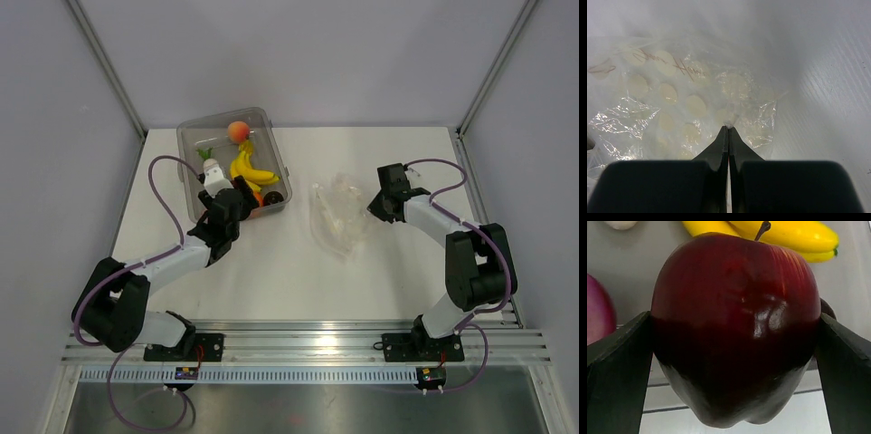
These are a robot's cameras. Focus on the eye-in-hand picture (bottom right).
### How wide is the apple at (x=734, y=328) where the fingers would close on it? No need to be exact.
3 inches.

